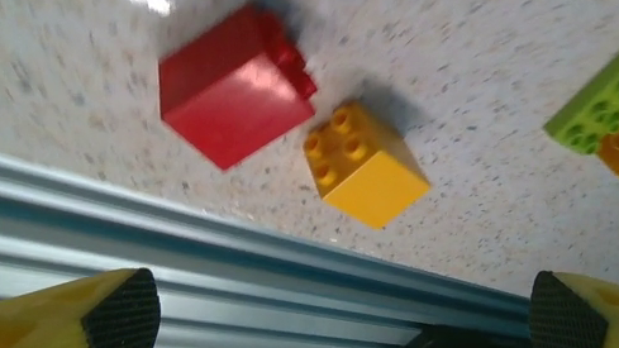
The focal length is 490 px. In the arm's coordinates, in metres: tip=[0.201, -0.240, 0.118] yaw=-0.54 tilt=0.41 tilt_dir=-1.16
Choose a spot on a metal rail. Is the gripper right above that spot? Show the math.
Metal rail: pixel (185, 230)
Going straight down, the gripper lands at: (262, 76)
Offset right in the picture ≈ -0.043 m
Offset up in the picture ≈ -0.112 m
Picture right, in the arm's axes = (cos(yaw), sin(yaw)) = (cos(-0.54), sin(-0.54)) = (0.858, -0.514)
Picture up, in the arm's axes = (-sin(yaw), cos(yaw)) = (0.514, 0.858)
Move = offset right · picture right + offset up · picture up = -0.043 · (0.858, -0.514) + (-0.112) · (0.514, 0.858) = (-0.094, -0.074) m
New position = tip + move = (0.201, -0.240) + (-0.094, -0.074) = (0.107, -0.314) m
Distance to move = √((-0.094)² + (-0.074)²) = 0.120 m
Lined up (within 0.02 m)? 0.120 ≥ 0.02, so no
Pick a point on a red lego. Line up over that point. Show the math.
Red lego: pixel (236, 100)
Going straight down, the gripper lands at: (262, 76)
Offset right in the picture ≈ -0.009 m
Offset up in the picture ≈ -0.007 m
Picture right, in the arm's axes = (cos(yaw), sin(yaw)) = (cos(-0.54), sin(-0.54)) = (0.858, -0.514)
Picture up, in the arm's axes = (-sin(yaw), cos(yaw)) = (0.514, 0.858)
Move = offset right · picture right + offset up · picture up = -0.009 · (0.858, -0.514) + (-0.007) · (0.514, 0.858) = (-0.011, -0.001) m
New position = tip + move = (0.201, -0.240) + (-0.011, -0.001) = (0.190, -0.241) m
Distance to move = √((-0.011)² + (-0.001)²) = 0.011 m
Lined up before moving (within 0.02 m)? 0.011 < 0.02, so yes
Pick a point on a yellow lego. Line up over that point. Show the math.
Yellow lego: pixel (365, 166)
Going straight down, the gripper lands at: (262, 76)
Offset right in the picture ≈ 0.034 m
Offset up in the picture ≈ -0.049 m
Picture right, in the arm's axes = (cos(yaw), sin(yaw)) = (cos(-0.54), sin(-0.54)) = (0.858, -0.514)
Picture up, in the arm's axes = (-sin(yaw), cos(yaw)) = (0.514, 0.858)
Move = offset right · picture right + offset up · picture up = 0.034 · (0.858, -0.514) + (-0.049) · (0.514, 0.858) = (0.004, -0.060) m
New position = tip + move = (0.201, -0.240) + (0.004, -0.060) = (0.205, -0.300) m
Distance to move = √(0.004² + (-0.060)²) = 0.060 m
Lined up before moving (within 0.02 m)? 0.060 ≥ 0.02, so no
